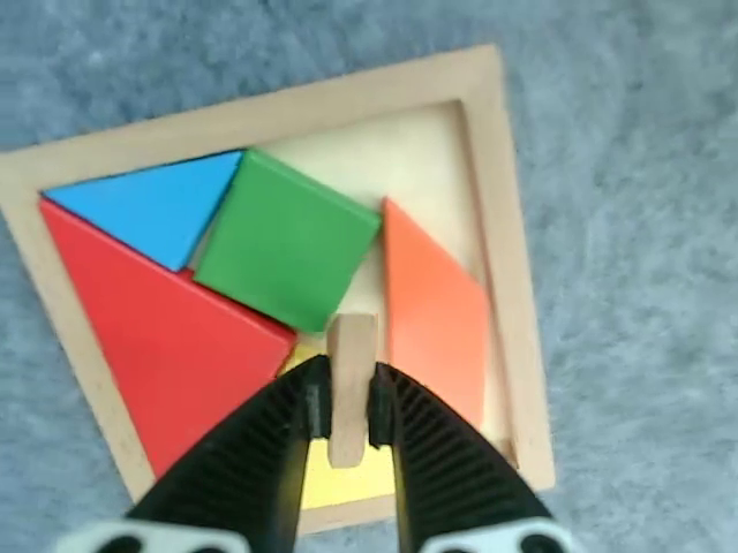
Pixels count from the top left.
true distance the tray @ (510, 230) to the green square @ (286, 241): 0.055 metres
the spot at pixel (632, 448) → the spot at pixel (310, 354) length: 0.101 metres
lens-to-green square @ (286, 241) distance: 0.125 metres
